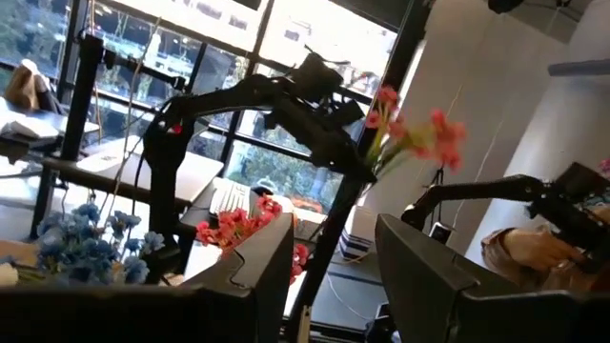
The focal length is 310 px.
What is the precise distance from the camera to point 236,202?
121.5 centimetres

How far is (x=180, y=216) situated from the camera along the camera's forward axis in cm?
99.5

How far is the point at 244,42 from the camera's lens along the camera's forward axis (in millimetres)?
2854

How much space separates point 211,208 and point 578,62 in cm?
311.5

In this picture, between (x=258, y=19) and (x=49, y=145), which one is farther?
(x=258, y=19)

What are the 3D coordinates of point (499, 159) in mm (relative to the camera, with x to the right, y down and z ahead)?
(1846, -144, 2945)

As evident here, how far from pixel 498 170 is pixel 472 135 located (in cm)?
43.2

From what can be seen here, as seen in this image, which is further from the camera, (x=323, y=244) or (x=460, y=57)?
(x=460, y=57)

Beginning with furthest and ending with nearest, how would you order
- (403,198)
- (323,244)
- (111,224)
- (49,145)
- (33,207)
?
(403,198) > (33,207) > (49,145) > (323,244) > (111,224)

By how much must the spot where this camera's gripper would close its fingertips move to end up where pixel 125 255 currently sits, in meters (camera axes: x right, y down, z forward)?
(-0.247, 0.086, 0.287)

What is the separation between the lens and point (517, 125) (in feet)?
9.417

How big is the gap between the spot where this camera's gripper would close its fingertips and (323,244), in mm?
603

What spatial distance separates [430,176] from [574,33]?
1.733m

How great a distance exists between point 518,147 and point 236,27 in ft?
9.388

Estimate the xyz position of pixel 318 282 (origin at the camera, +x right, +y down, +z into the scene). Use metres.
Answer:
(0.026, 0.253, 0.722)

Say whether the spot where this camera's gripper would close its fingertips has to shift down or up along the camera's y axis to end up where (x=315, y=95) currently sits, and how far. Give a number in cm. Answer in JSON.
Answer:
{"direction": "up", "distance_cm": 14.8}

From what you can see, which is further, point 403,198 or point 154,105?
point 403,198

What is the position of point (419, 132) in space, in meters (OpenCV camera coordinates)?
(0.167, -0.062, 0.460)

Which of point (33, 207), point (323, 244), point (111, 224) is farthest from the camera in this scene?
point (33, 207)

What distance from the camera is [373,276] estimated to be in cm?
296.4

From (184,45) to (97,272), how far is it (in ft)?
9.690

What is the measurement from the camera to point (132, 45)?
280.7cm

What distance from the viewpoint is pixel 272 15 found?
2815 mm

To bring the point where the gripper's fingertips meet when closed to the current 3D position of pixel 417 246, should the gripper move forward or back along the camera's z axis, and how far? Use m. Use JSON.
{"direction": "back", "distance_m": 0.031}

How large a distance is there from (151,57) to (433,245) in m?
3.354

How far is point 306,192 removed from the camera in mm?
3332

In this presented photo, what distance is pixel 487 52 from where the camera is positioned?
2.753m
